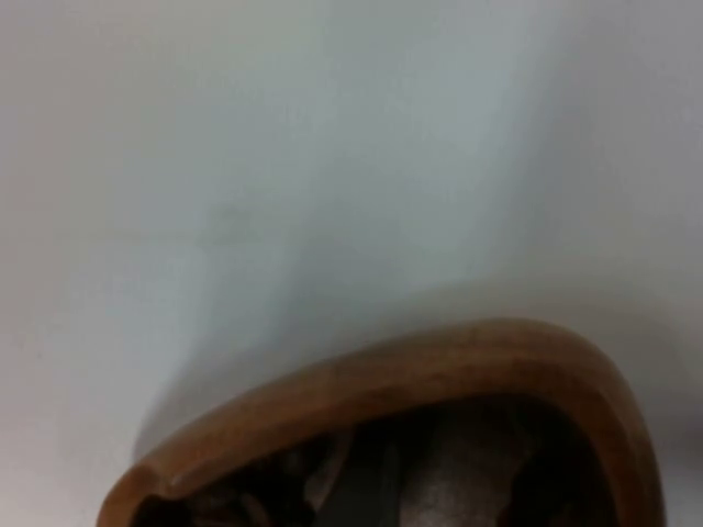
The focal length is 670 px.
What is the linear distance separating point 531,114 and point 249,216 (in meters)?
0.056

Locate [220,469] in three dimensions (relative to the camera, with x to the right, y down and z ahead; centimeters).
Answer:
(-2.2, 3.2, 11.5)

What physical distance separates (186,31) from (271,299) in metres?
0.054

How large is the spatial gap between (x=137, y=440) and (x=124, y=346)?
0.064 feet

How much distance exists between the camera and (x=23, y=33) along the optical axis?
0.430 ft

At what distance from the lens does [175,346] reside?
0.441 feet

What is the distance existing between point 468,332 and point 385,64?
52mm

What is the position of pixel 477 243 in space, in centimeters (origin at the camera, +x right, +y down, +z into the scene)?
(2.4, -0.8, 12.7)

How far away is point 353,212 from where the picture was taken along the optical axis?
0.422ft

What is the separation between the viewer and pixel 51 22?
0.130 metres

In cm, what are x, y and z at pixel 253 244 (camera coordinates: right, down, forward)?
(-1.9, -0.8, 13.1)

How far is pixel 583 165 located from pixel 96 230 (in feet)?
0.310

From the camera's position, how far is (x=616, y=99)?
0.123 m

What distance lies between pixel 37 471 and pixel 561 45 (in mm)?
133

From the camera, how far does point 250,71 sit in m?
0.128

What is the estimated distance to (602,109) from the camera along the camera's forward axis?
0.123m

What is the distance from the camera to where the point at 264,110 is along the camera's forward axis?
0.421 feet

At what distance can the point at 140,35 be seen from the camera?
5.09 inches
